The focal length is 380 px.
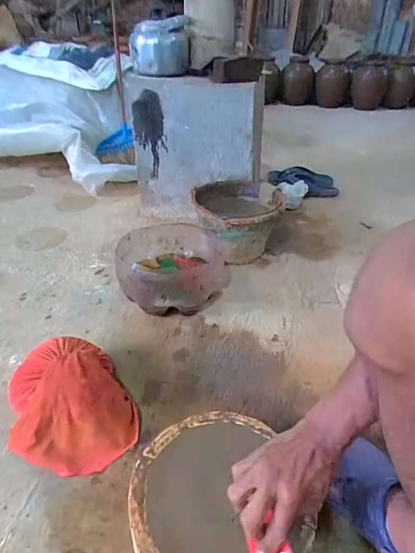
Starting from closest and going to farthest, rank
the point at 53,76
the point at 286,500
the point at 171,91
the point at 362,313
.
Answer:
1. the point at 362,313
2. the point at 286,500
3. the point at 171,91
4. the point at 53,76

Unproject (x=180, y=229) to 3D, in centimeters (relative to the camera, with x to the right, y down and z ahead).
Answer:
(-6.7, -11.9, 96.1)

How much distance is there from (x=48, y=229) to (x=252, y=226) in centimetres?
66.1

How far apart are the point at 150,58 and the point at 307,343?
0.843 metres

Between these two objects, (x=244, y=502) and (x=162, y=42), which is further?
(x=162, y=42)

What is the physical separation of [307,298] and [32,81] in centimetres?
150.0

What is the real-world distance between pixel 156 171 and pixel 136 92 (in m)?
0.229

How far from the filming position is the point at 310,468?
1.404 feet

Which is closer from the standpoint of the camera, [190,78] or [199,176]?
[190,78]

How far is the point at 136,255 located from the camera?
0.962 meters

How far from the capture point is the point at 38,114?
5.123ft

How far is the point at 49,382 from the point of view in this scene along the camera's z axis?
577 mm

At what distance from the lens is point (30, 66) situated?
160.6cm

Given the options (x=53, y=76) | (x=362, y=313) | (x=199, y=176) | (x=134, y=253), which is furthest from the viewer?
(x=53, y=76)

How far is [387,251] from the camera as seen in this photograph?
202 millimetres

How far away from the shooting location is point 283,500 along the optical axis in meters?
0.404

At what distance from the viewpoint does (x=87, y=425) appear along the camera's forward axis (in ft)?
1.877

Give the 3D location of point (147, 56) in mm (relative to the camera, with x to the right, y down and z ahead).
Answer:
(-160, -589, 1024)

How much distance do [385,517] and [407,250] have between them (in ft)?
1.313

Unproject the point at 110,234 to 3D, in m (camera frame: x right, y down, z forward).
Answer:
(-0.293, -0.127, 1.152)

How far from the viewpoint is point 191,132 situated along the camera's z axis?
1105 millimetres

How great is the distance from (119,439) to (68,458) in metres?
0.077

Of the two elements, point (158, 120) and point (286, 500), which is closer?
point (286, 500)
